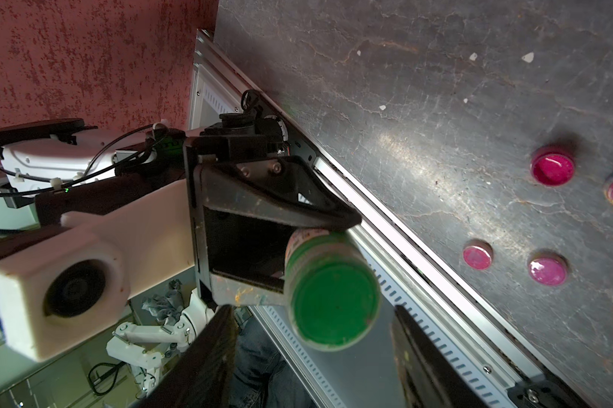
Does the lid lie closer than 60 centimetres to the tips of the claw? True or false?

True

